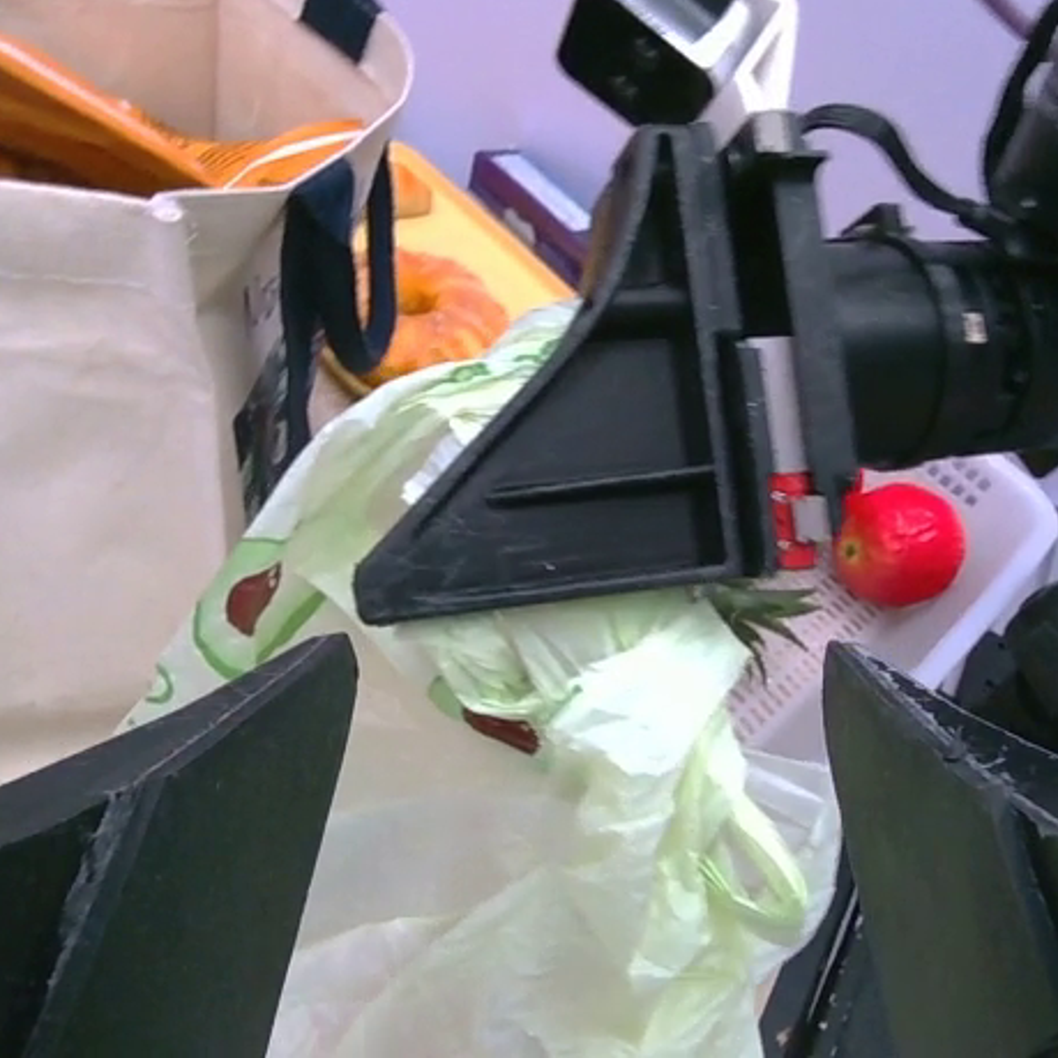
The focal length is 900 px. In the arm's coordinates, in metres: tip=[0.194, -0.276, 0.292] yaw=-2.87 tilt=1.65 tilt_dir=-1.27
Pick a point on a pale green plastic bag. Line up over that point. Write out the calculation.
Pale green plastic bag: pixel (598, 895)
Going straight down, the gripper lands at: (479, 904)
Offset right in the picture ≈ 0.020 m
Offset up in the picture ≈ -0.010 m
Picture right, in the arm's axes = (cos(yaw), sin(yaw)) = (cos(-2.87), sin(-2.87)) = (-0.963, -0.268)
Picture up, in the arm's axes = (-sin(yaw), cos(yaw)) = (0.268, -0.963)
Move = offset right · picture right + offset up · picture up = 0.020 · (-0.963, -0.268) + (-0.010) · (0.268, -0.963) = (-0.022, 0.004) m
Goal = tip + move = (0.194, -0.276) + (-0.022, 0.004) = (0.172, -0.272) m
Distance to move = √((-0.022)² + 0.004²) = 0.022 m
Already lined up (within 0.02 m)? 0.022 ≥ 0.02, so no
